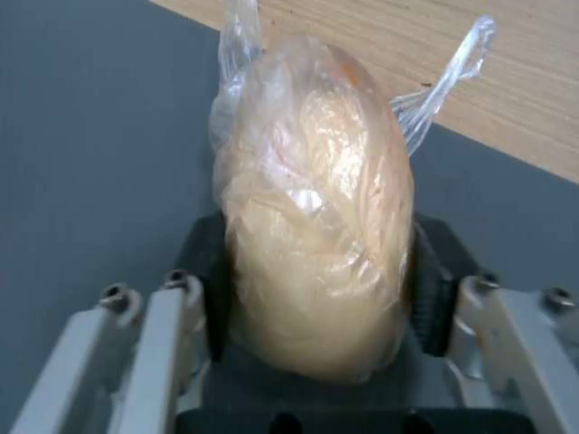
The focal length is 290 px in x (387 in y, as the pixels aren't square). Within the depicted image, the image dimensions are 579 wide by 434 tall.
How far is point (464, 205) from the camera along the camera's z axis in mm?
142

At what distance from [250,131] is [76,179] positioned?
86 mm

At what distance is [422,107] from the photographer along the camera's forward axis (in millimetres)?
174

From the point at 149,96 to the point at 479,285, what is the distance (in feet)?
0.52

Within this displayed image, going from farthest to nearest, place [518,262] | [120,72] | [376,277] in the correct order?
[120,72], [518,262], [376,277]

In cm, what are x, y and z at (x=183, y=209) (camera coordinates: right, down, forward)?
(-4.6, -0.1, 12.6)

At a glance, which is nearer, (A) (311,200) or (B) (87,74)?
(A) (311,200)

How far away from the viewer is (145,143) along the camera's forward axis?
0.14 metres

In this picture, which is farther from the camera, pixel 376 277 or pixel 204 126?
pixel 204 126

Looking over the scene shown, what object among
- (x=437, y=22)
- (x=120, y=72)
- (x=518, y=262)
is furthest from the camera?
(x=437, y=22)

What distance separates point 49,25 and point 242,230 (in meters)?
0.17

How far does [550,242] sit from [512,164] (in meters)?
0.04

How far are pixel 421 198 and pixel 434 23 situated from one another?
15.0 centimetres

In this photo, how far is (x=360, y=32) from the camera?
210mm

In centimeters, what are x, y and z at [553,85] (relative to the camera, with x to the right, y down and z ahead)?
(18.7, -6.7, 20.6)

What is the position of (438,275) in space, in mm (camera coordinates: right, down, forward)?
(45, 14, 88)

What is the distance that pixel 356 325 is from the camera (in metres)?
0.09

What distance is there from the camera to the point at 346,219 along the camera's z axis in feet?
0.30

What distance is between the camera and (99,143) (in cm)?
13.5

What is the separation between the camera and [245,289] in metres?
0.10

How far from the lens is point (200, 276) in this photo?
85mm

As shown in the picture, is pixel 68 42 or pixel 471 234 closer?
pixel 471 234

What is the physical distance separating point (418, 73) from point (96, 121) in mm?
190
